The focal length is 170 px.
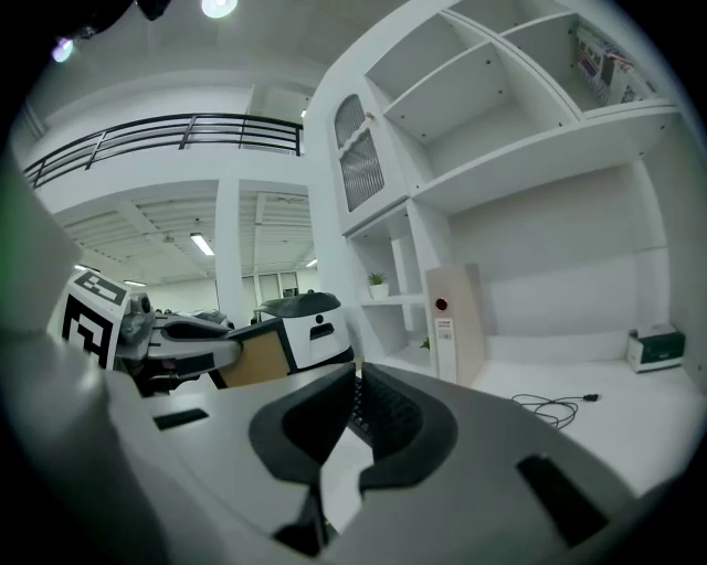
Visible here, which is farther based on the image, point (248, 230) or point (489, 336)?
point (248, 230)

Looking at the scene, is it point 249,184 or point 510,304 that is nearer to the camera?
point 510,304

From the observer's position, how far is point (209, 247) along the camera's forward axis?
8.673 ft

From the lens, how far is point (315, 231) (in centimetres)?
172.8

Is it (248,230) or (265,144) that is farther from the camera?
(248,230)

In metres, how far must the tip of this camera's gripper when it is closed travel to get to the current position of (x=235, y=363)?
0.156

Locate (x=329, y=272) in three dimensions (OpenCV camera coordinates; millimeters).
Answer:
(-250, -92, 1520)

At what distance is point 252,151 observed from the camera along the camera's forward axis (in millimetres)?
1463

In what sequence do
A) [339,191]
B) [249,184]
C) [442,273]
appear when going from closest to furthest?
1. [442,273]
2. [339,191]
3. [249,184]

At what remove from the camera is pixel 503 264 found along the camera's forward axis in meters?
0.427

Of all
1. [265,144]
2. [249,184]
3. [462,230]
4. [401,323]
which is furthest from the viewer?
[265,144]

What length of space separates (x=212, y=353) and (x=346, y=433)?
31.9 centimetres

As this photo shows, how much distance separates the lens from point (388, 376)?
86 mm

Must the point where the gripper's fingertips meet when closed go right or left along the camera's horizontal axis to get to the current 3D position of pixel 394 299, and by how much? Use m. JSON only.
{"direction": "right", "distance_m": 0.118}

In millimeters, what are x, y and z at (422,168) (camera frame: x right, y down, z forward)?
(216, -375, 464)

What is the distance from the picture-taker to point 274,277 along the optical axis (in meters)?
4.083

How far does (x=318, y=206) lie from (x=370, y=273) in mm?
1306

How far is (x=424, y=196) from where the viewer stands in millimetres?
377

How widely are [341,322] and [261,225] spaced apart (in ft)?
9.026

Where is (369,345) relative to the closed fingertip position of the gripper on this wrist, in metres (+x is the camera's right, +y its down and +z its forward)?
(0.055, 0.189, 0.497)

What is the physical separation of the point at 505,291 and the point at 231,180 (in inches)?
90.96

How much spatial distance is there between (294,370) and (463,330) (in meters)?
0.356

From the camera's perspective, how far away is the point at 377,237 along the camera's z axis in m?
0.639

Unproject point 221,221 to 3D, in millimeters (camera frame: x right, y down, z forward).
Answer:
(-1313, -591, 1302)

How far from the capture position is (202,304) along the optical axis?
11.695 feet

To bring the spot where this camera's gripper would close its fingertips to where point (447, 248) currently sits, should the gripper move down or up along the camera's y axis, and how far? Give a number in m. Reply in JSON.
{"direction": "up", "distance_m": 0.154}

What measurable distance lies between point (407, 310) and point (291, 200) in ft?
8.447
